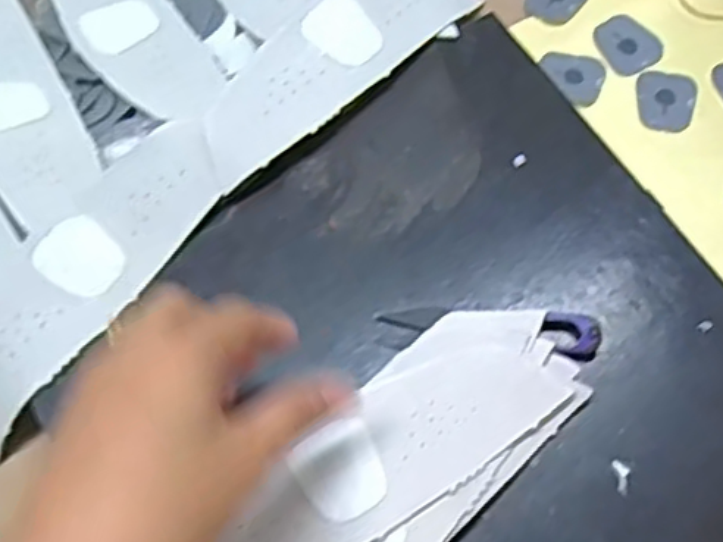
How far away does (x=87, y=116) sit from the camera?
0.476 metres

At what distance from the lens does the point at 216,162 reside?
429 millimetres

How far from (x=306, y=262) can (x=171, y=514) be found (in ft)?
0.595

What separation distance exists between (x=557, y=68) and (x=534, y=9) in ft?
0.147

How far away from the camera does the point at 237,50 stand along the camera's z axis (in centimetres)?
47.9

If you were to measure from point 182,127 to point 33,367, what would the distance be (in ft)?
0.434

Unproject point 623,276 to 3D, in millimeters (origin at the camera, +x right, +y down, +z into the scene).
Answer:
(126, 3, 402)

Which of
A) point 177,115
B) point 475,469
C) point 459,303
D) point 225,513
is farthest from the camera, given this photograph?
point 177,115

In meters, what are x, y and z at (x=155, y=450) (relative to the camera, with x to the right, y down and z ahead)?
(-0.059, 0.052, 0.262)

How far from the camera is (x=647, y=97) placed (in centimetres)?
46.7

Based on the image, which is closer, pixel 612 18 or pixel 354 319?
pixel 354 319

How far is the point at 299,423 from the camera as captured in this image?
304 millimetres

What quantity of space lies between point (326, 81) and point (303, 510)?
0.213m

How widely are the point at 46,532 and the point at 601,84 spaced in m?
0.363

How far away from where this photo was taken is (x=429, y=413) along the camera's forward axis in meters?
0.364

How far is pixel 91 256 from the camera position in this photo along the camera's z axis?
1.400 feet

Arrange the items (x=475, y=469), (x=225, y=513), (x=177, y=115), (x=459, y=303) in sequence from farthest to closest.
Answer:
(x=177, y=115), (x=459, y=303), (x=475, y=469), (x=225, y=513)

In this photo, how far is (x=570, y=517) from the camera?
363mm

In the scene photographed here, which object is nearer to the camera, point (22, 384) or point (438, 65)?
point (22, 384)

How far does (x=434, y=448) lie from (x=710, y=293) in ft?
0.511

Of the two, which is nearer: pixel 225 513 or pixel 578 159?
pixel 225 513

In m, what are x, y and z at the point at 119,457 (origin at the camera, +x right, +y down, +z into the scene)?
(-0.068, 0.053, 0.258)

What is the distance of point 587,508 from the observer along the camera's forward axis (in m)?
0.363
